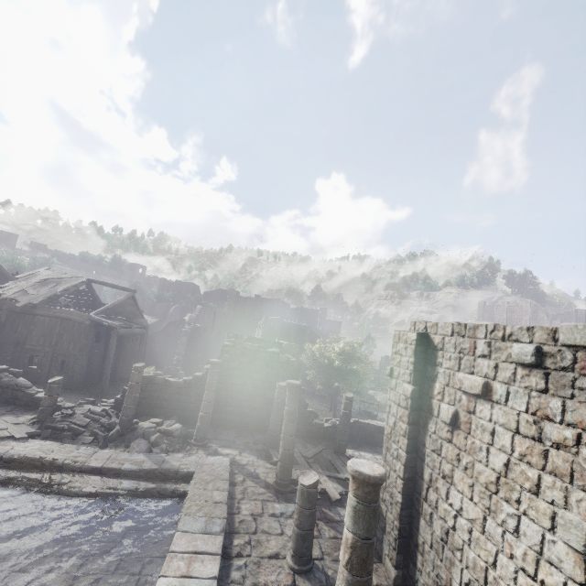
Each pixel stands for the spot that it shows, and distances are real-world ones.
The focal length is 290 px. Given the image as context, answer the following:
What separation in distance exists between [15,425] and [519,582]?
17362 mm

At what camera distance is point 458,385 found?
6797 millimetres

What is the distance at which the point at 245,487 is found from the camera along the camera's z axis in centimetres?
1080

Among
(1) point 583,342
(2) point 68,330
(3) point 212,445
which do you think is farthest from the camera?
(2) point 68,330

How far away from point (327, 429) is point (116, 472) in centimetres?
1121

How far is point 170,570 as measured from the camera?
6.45 m

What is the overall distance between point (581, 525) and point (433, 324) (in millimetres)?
4657

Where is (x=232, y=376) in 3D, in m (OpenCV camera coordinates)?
(-3.53, 4.86, 17.00)

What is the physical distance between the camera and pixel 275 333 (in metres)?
44.2

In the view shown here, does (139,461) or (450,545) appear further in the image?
(139,461)

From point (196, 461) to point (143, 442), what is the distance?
2564mm

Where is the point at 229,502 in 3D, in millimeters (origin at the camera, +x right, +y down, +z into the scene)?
(-2118, 6962, 9750)

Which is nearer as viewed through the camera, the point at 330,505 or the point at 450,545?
the point at 450,545

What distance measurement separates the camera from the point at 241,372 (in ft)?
56.1

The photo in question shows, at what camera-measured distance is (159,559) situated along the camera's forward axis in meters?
7.38

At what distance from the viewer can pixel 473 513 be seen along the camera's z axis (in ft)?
19.4

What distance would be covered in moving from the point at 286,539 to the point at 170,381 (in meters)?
10.5

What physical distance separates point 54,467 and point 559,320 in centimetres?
7619

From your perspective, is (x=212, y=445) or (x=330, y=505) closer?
(x=330, y=505)

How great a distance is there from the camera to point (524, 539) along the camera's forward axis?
4.91 metres

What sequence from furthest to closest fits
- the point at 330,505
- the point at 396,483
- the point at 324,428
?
the point at 324,428
the point at 330,505
the point at 396,483

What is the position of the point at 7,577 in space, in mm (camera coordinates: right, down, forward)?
(-6156, 6136, 6324)

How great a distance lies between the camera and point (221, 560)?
7336 millimetres
